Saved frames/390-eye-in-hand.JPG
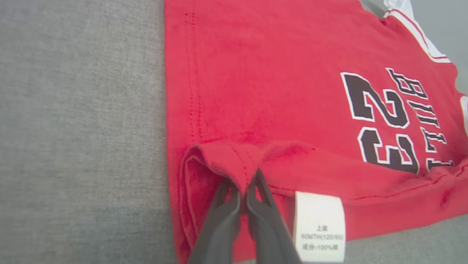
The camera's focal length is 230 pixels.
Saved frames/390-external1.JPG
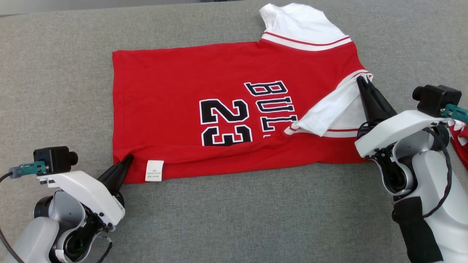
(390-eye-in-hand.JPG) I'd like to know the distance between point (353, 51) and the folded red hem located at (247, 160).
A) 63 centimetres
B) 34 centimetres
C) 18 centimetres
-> C)
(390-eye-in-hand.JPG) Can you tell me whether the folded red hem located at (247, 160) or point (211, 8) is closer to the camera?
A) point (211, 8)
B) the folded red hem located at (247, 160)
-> B)
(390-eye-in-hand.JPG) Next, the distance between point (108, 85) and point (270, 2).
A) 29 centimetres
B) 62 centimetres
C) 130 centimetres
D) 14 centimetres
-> D)
